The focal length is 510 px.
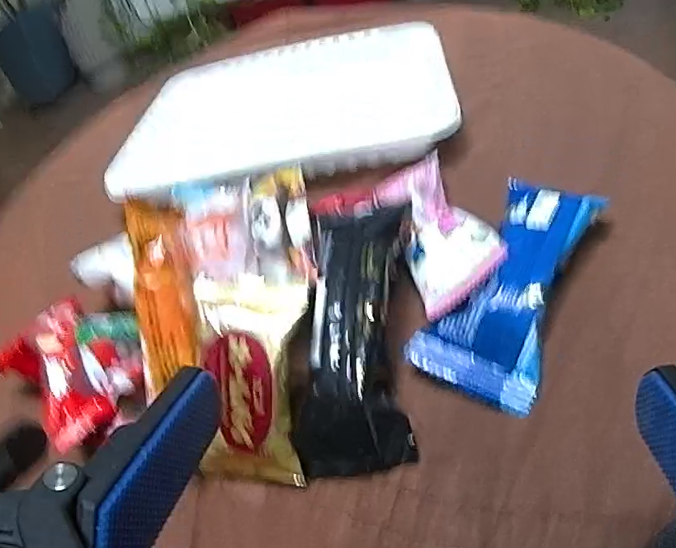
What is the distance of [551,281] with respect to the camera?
0.209 metres

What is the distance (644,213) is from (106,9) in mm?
2269

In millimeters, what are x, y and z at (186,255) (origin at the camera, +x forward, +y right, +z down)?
(206, -64, -7)

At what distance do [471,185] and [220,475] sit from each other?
213 millimetres

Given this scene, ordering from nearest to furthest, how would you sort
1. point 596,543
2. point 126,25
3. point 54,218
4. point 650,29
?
point 596,543, point 54,218, point 650,29, point 126,25

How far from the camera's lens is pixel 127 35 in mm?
1905

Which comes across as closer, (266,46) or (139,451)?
(139,451)

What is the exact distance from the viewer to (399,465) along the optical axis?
0.190 m

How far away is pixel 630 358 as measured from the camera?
18.6 centimetres

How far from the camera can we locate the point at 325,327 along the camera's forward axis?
0.696 ft

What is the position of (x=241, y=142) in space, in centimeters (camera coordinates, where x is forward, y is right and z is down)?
(41.2, -8.4, -10.9)

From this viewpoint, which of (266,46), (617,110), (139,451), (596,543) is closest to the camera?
(139,451)

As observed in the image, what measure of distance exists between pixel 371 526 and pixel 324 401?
0.053 metres

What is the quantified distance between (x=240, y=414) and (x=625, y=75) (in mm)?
364

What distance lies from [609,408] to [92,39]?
7.754ft

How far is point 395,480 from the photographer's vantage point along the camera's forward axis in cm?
18.6

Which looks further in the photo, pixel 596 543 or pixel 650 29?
pixel 650 29

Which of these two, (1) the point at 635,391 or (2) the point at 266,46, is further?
(2) the point at 266,46

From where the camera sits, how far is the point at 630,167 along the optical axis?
0.858 ft

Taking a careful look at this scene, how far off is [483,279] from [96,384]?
0.614ft

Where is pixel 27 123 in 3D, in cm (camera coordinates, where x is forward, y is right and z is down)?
(211.0, -159.6, -68.8)

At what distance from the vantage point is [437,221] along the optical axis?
9.57 inches

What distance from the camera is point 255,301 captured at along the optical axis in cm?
20.6
